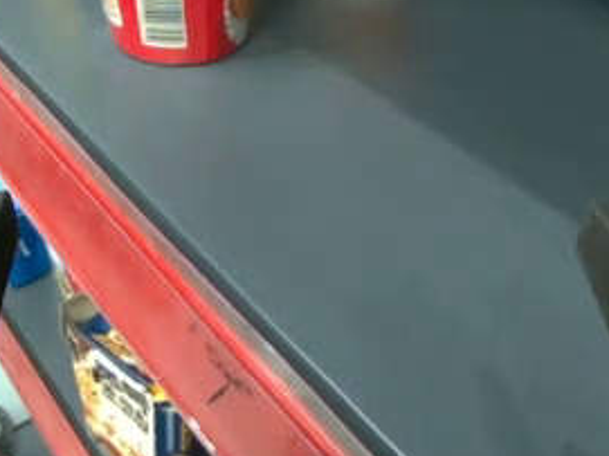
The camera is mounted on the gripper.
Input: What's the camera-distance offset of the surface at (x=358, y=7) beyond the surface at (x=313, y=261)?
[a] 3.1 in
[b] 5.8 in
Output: b
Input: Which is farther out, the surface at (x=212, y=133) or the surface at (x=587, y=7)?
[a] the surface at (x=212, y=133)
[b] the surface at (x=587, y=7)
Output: b
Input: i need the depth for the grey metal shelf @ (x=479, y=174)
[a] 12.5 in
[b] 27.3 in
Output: a
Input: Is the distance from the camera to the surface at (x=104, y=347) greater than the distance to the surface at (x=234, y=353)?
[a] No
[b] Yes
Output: b
